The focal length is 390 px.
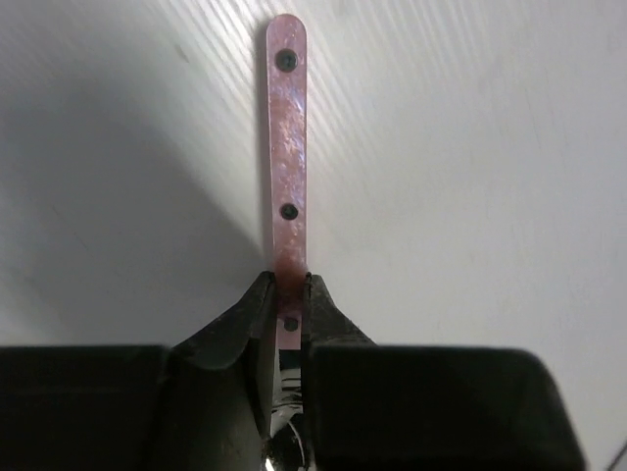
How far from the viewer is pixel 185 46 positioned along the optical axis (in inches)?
4.29

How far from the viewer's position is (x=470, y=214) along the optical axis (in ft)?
0.554

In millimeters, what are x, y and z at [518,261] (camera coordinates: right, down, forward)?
(107, 11, 192)

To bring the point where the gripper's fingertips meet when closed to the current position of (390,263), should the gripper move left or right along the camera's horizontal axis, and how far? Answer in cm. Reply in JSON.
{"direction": "right", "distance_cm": 4.2}

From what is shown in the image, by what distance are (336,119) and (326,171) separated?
18 mm

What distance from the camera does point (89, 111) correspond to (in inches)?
4.25

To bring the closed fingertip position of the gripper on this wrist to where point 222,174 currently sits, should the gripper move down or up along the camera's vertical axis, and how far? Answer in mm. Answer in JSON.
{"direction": "up", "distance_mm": 38}

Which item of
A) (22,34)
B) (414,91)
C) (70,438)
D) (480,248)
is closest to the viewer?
(70,438)

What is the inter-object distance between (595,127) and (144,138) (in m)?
0.188

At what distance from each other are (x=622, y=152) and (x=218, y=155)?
19.1 cm

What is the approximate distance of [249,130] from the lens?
124 millimetres

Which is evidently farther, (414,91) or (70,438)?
(414,91)

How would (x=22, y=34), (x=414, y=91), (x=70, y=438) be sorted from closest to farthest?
(x=70, y=438), (x=22, y=34), (x=414, y=91)

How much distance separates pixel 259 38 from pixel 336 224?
6.9 cm

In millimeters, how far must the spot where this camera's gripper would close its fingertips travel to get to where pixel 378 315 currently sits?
50

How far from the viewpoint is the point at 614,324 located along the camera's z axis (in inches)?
9.74

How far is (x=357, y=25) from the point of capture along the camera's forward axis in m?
0.121

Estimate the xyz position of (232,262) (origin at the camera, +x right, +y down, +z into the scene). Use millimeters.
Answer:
(-27, 9, 142)

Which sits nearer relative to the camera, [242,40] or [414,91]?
[242,40]

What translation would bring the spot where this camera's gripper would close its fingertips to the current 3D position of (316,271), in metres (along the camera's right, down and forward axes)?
(0.010, -0.004, 0.006)

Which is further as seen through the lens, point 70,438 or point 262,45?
point 262,45

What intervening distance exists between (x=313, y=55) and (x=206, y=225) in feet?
0.215

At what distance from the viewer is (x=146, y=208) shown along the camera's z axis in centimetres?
12.4

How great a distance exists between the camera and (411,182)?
0.152 m

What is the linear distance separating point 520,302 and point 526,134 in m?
0.093

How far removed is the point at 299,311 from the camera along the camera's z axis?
0.460 feet

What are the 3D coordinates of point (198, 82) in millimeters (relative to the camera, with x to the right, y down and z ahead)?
(-32, -46, 114)
